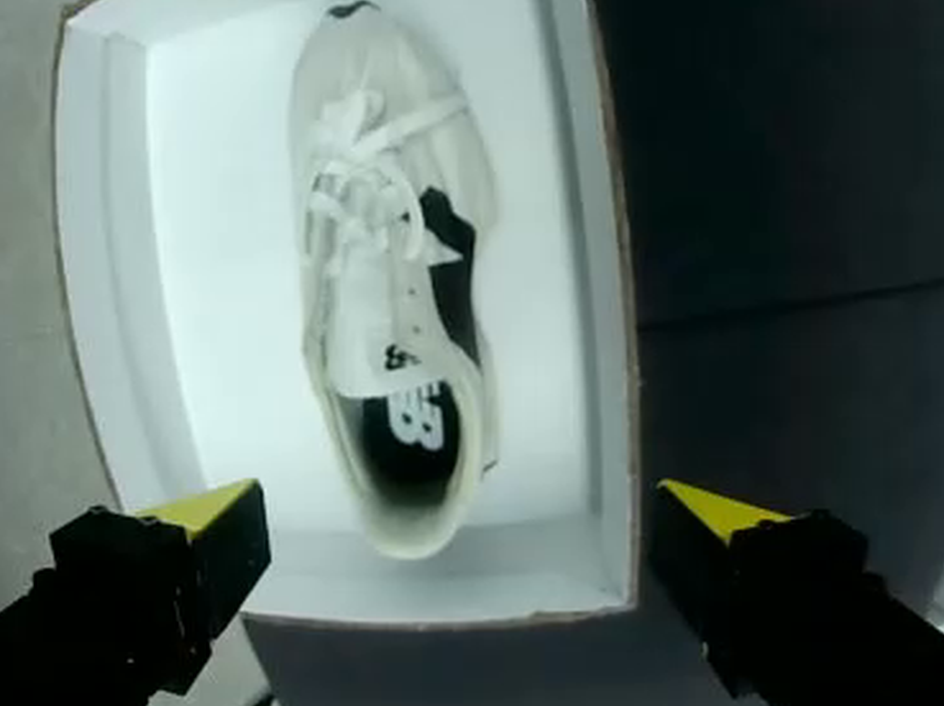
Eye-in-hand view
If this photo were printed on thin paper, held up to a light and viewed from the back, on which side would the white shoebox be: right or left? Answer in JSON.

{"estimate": "right"}

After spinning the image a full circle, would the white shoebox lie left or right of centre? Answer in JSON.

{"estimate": "left"}

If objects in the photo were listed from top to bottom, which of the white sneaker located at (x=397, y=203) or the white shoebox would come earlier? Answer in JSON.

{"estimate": "the white shoebox"}

